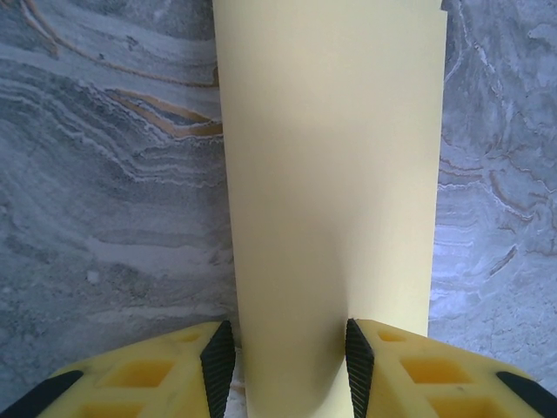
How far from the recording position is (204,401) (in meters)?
0.069

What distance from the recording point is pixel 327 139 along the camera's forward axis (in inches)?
3.60

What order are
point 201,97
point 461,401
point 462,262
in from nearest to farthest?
point 461,401
point 201,97
point 462,262

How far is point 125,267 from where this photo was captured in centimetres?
7.7

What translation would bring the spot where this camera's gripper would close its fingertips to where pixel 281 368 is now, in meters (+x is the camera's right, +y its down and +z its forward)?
(-0.002, 0.011, 0.005)

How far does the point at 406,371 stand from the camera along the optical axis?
6.3cm

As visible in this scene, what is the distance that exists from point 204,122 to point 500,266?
160 mm

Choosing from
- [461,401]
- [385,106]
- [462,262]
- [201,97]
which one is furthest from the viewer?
[462,262]

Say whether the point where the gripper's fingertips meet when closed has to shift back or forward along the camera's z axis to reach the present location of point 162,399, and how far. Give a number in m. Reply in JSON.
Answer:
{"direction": "back", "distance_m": 0.039}

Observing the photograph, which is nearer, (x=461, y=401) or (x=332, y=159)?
(x=461, y=401)

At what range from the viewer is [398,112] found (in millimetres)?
107

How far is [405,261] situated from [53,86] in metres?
0.114

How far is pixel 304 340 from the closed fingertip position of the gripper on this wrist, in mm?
7

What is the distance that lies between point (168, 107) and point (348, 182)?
0.052m

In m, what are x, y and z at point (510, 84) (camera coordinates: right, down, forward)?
(0.097, -0.053, 0.144)

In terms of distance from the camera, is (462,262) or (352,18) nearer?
(352,18)

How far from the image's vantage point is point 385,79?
0.102 metres

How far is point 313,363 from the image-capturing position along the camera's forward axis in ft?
0.327

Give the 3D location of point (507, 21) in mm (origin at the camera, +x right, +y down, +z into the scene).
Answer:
(90, -75, 136)

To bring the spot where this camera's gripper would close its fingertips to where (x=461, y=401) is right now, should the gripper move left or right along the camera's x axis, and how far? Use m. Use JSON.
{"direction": "right", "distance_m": 0.028}

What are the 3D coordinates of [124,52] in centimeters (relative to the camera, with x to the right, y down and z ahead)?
(-3.2, -3.2, 7.0)

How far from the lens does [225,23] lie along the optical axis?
78mm

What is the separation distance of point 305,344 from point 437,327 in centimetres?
7.9

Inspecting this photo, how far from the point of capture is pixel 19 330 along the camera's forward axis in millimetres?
68

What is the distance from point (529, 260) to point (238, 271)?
172mm

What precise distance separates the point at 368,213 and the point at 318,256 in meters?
0.023

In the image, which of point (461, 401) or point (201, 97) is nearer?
point (461, 401)
